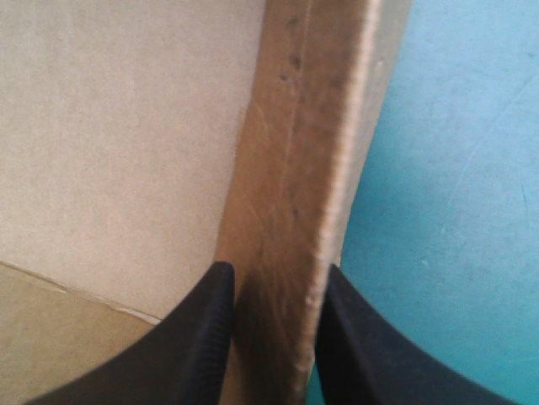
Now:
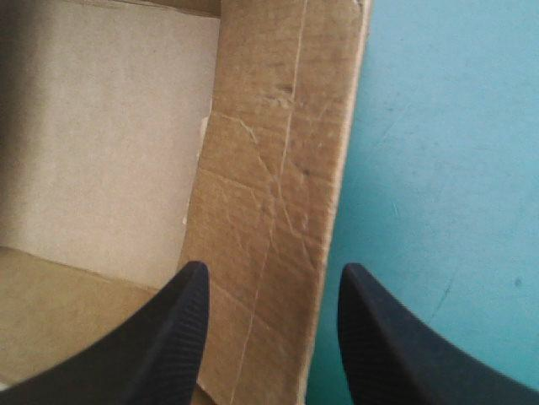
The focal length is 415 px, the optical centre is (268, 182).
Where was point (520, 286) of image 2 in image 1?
out of view
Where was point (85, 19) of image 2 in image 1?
out of view
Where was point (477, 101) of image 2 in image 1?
out of view
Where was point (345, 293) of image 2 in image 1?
on the gripper
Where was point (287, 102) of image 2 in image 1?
moved
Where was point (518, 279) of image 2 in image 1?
out of view
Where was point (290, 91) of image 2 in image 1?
moved
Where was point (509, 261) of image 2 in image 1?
out of view
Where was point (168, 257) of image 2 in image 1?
hidden
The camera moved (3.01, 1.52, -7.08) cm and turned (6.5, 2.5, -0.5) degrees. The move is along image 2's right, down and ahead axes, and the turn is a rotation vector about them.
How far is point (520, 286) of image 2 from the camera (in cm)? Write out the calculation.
In image 1: out of view, so can't triangulate
Depth by eye ≈ 23.4 cm
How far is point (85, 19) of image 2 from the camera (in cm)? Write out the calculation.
In image 1: out of view, so can't triangulate
Depth by eye ≈ 26.8 cm
